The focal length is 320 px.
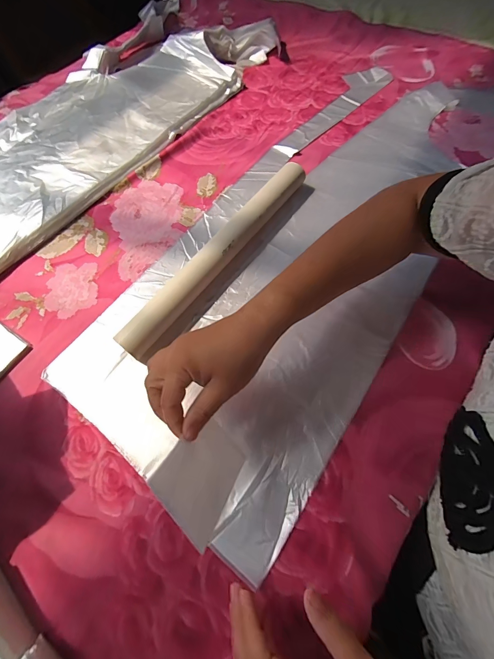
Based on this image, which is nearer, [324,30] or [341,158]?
[341,158]

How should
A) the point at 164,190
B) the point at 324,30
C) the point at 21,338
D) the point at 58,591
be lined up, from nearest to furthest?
the point at 58,591 < the point at 21,338 < the point at 164,190 < the point at 324,30

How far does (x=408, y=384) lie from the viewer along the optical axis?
37.7 centimetres

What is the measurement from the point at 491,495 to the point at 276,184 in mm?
388

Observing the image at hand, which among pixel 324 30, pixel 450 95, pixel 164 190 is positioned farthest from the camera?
pixel 324 30

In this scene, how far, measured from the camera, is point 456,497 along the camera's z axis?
0.29 metres

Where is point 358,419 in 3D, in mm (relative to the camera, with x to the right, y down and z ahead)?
(110, 86, 360)

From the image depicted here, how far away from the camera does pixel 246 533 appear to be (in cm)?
32.2

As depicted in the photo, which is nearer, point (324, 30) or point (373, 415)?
point (373, 415)

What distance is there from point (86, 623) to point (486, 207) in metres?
0.47

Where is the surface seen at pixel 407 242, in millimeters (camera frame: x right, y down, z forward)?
(146, -86, 303)

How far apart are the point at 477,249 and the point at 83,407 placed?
0.41m

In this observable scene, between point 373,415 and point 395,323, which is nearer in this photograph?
point 373,415

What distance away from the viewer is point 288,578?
316 millimetres

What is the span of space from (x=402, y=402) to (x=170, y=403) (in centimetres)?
24.9

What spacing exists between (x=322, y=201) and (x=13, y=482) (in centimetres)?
51.7

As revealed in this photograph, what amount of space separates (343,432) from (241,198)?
13.45 inches

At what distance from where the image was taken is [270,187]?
1.419 ft

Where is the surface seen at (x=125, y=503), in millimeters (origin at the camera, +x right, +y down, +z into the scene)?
(-124, 165, 327)

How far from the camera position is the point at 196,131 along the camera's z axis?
1.653 feet

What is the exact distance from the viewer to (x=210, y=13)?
0.65m

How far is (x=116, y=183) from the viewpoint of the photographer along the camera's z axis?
463mm

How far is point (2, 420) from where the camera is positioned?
0.34 meters
